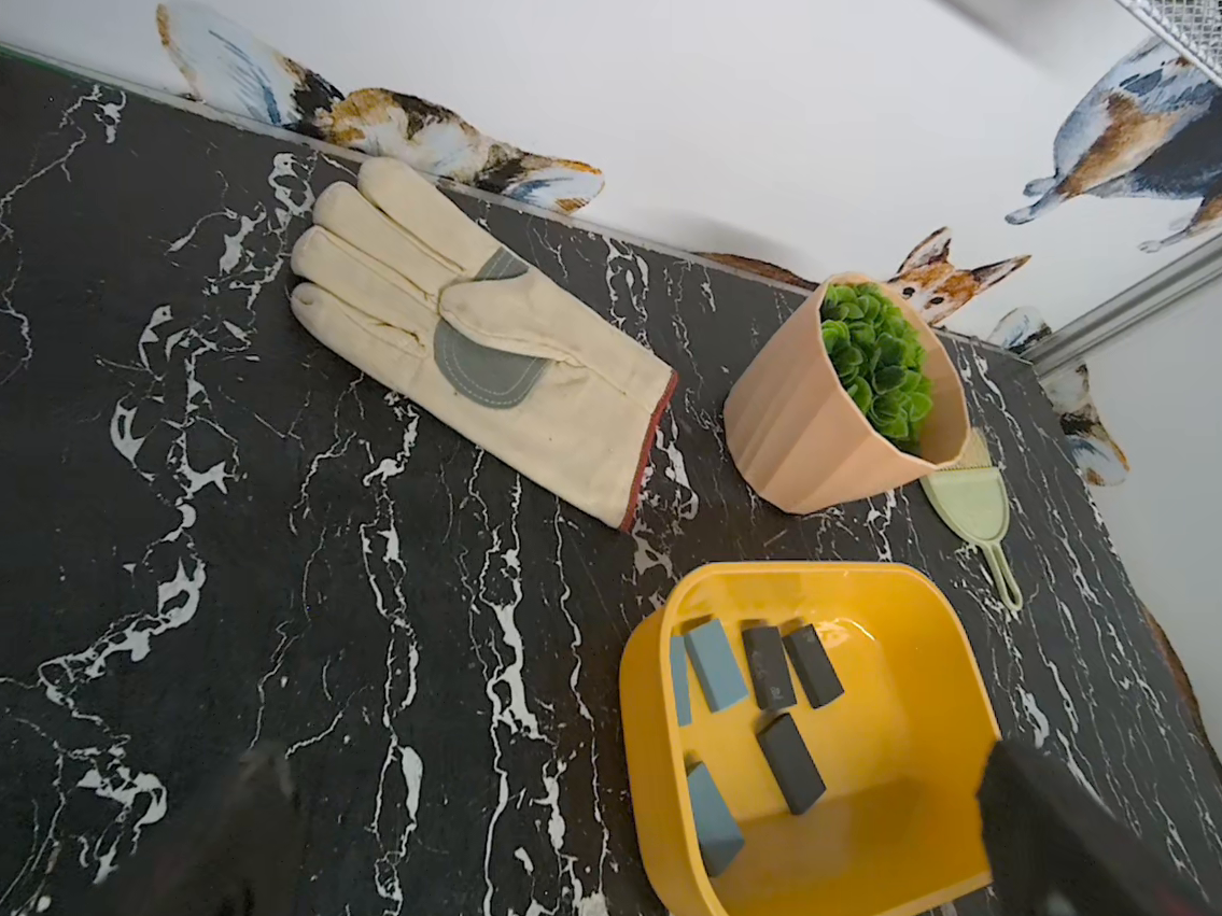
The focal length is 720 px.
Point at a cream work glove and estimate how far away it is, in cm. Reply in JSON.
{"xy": [421, 299], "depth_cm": 43.1}
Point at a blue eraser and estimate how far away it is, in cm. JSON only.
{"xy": [707, 640], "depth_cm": 42.4}
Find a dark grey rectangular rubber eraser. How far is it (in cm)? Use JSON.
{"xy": [801, 784], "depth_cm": 41.3}
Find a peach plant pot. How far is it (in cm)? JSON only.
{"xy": [815, 461], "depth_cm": 45.0}
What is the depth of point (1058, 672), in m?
0.619
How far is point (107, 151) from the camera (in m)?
0.381
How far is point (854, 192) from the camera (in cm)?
61.9
